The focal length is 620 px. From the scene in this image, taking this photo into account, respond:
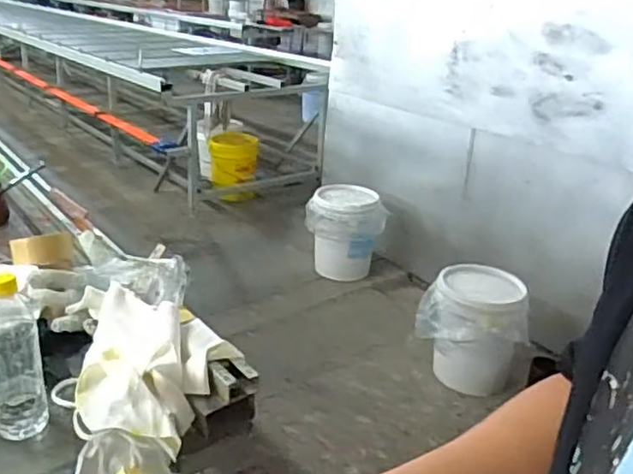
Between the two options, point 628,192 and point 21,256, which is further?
point 628,192

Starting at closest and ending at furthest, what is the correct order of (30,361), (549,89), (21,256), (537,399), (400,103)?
1. (537,399)
2. (30,361)
3. (21,256)
4. (549,89)
5. (400,103)

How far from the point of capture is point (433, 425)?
2060 millimetres

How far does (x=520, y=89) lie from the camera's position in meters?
2.192

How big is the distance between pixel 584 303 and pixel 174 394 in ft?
5.526

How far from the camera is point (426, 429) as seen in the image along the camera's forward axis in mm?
2038

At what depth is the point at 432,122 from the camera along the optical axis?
2763 millimetres

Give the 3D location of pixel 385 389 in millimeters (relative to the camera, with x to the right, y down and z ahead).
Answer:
(245, 542, 2295)

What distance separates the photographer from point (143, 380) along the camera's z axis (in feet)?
2.767

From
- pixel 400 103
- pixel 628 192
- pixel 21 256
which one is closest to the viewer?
pixel 21 256

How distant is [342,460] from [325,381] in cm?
40.7

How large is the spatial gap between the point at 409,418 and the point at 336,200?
3.415 feet

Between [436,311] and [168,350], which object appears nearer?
[168,350]

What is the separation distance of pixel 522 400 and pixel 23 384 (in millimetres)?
622

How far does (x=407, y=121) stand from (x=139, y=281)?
2.039 meters

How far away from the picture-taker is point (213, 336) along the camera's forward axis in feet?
3.109

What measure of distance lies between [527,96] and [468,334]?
2.792 feet

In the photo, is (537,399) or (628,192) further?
(628,192)

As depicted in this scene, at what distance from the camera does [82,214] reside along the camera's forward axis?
1.395m

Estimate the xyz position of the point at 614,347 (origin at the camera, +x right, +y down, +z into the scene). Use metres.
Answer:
(0.135, 0.050, 0.297)

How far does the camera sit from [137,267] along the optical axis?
1.069 metres

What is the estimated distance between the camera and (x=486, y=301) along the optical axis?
2.186 metres

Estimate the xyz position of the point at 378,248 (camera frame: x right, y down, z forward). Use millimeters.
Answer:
(281, 49, 2897)
